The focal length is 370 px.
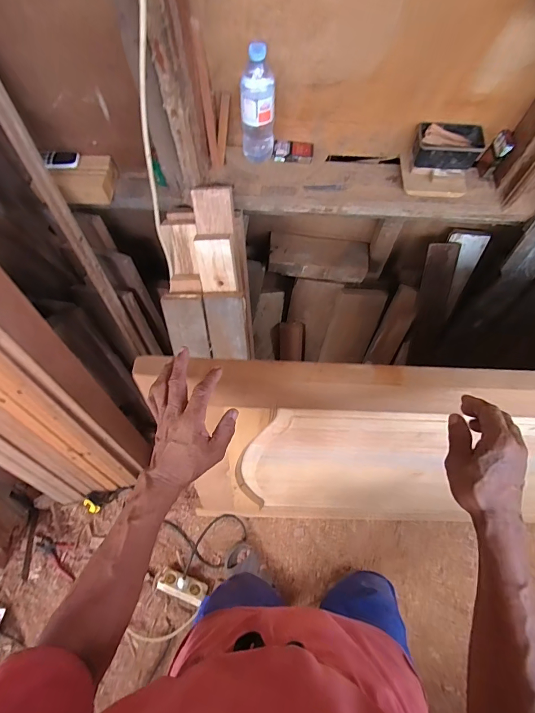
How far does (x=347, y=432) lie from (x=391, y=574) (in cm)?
83.0

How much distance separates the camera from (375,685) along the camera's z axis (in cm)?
45.0

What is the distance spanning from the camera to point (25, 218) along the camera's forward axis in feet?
3.31

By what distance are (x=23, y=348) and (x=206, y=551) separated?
2.918 ft

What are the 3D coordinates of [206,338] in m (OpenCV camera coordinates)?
(-0.173, -0.051, 1.055)

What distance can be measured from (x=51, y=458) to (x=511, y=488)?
1203 millimetres

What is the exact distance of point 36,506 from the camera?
1297 mm

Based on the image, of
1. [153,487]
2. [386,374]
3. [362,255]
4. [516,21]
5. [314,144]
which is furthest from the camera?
[362,255]

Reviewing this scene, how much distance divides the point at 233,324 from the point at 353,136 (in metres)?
0.55

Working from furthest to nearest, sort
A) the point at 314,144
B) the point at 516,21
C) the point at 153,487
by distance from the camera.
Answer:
the point at 314,144 > the point at 516,21 > the point at 153,487

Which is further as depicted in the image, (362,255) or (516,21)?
(362,255)

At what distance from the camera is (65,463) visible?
1.17 m

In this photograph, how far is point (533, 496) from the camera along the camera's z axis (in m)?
1.14

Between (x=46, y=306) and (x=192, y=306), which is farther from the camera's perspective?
(x=46, y=306)

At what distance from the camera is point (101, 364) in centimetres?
127.2

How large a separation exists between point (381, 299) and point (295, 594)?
1.02 meters

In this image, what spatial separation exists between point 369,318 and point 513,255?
44.5 centimetres

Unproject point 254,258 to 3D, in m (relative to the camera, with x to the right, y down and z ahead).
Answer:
(-0.042, -0.323, 1.211)

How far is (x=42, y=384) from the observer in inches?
34.10

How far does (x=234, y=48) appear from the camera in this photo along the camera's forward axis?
2.378 ft

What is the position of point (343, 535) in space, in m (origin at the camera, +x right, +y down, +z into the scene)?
(0.266, 0.622, 1.283)

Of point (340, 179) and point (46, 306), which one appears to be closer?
point (340, 179)

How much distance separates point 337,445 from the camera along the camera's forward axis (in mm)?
805
